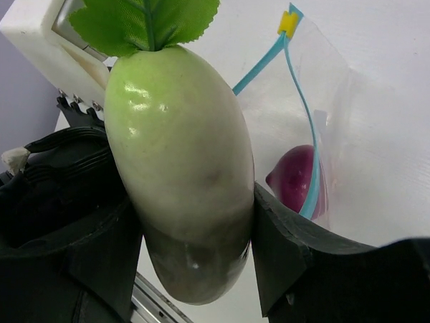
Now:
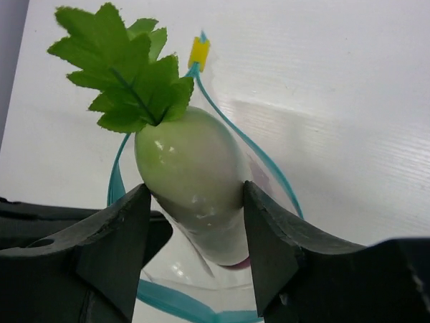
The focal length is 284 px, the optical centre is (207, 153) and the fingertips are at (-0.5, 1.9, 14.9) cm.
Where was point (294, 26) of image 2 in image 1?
[363, 23]
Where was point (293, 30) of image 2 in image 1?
[361, 27]
